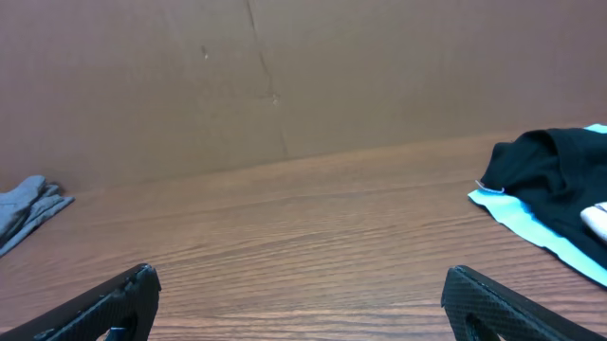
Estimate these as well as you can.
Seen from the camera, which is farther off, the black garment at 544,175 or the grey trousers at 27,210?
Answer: grey trousers
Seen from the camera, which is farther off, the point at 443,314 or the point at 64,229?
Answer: point at 64,229
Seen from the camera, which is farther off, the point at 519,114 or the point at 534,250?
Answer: point at 519,114
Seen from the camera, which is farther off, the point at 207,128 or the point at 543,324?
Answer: point at 207,128
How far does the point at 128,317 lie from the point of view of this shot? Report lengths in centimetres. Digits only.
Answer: 8.0
